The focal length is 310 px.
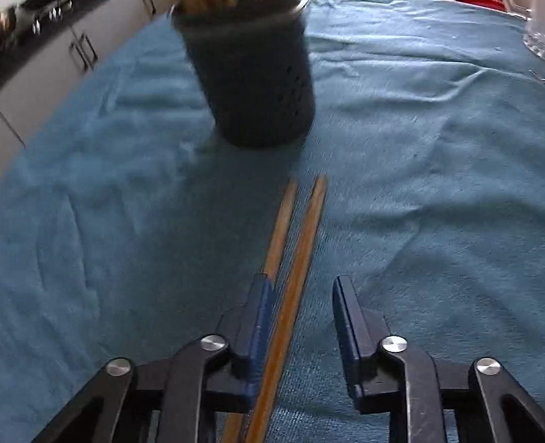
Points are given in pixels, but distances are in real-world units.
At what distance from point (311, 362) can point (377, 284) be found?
4.8cm

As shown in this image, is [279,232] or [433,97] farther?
[433,97]

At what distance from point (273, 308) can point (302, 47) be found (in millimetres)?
146

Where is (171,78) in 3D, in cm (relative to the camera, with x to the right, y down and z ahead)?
(-11.2, -15.1, 30.0)

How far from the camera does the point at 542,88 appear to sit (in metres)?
0.187

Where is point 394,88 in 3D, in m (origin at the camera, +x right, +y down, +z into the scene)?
(0.095, -0.105, 0.217)

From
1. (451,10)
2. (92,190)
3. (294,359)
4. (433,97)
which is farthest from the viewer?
(451,10)

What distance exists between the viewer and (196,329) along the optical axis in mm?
150

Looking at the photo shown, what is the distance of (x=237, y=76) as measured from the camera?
0.161m

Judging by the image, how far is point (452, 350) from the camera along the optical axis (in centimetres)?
11.6

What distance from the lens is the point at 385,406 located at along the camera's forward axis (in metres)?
0.067

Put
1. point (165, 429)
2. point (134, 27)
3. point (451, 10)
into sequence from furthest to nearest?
point (134, 27), point (451, 10), point (165, 429)

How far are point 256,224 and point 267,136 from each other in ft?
0.202

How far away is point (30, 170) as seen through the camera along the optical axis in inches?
10.93

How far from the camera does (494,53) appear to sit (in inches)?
8.91

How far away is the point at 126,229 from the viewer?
0.196 m

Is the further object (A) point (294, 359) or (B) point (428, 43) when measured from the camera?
(B) point (428, 43)

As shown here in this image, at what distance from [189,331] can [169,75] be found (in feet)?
0.902

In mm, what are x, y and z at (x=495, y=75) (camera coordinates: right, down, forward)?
(199, -130, 206)

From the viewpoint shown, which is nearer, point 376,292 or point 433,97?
point 376,292

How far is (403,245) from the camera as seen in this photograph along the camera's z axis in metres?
0.150

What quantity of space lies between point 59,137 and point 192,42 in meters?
0.260

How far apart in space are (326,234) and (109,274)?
137 mm
